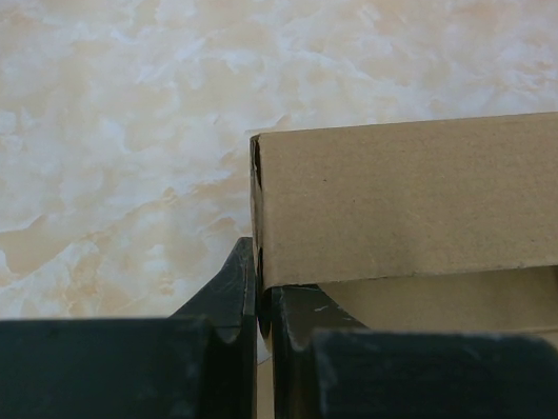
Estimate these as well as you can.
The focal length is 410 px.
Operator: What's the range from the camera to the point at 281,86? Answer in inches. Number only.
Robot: 9.8
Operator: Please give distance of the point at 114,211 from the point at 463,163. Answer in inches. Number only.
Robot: 7.1
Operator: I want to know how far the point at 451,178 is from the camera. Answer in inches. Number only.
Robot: 4.4
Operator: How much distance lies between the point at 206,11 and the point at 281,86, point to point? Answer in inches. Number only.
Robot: 3.0
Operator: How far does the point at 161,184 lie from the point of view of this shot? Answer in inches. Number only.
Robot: 9.0
